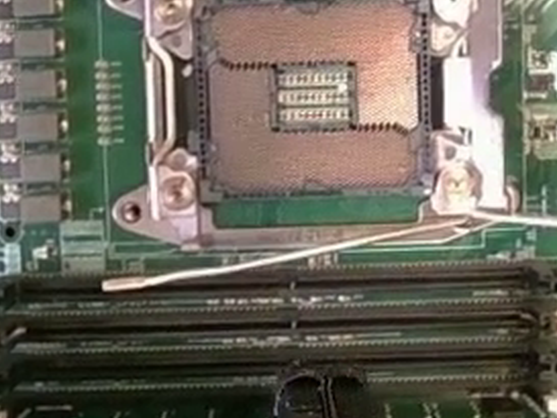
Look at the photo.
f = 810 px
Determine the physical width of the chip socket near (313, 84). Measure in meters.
0.058

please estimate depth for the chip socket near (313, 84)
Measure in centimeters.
20.4

